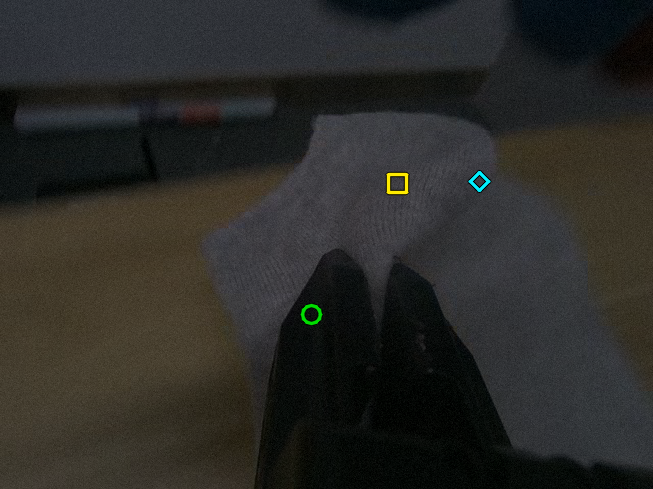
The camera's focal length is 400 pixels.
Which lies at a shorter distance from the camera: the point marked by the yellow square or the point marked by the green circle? the point marked by the green circle
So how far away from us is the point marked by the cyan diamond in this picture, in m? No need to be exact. 0.10 m
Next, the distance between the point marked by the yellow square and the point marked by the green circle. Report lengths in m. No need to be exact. 0.04 m
